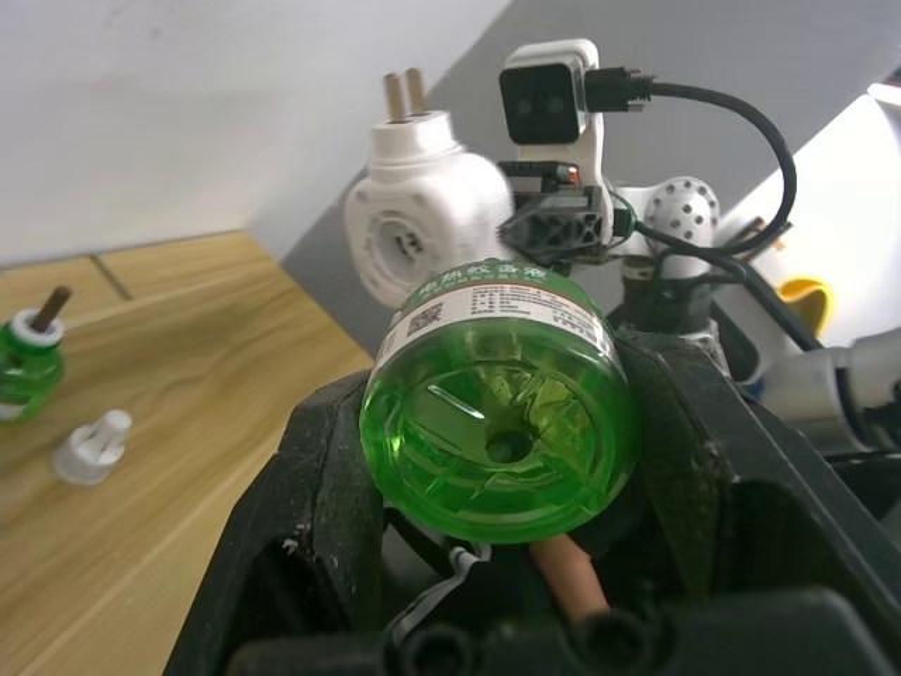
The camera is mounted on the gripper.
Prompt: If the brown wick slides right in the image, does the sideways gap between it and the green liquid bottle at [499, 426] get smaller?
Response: Yes

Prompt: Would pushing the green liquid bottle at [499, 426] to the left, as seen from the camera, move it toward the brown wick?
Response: Yes

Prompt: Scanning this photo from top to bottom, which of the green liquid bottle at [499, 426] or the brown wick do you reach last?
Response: The green liquid bottle

